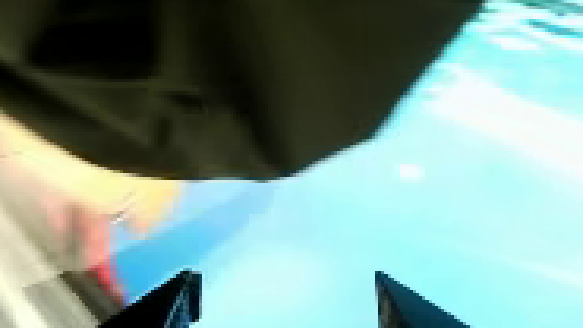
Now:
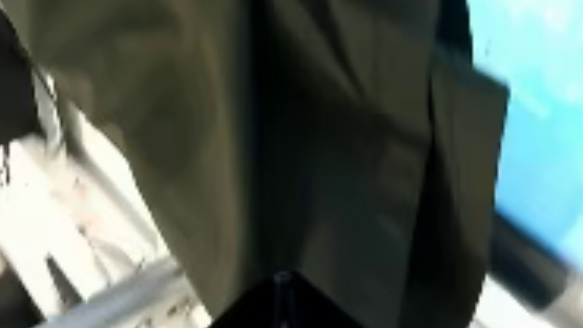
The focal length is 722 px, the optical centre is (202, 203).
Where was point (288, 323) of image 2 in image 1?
on the gripper
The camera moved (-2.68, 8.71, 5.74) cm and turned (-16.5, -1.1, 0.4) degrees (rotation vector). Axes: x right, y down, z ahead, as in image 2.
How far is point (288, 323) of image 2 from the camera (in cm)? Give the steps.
Match in image 1: it moves with the camera, so can't triangulate
Estimated depth: about 14.8 cm
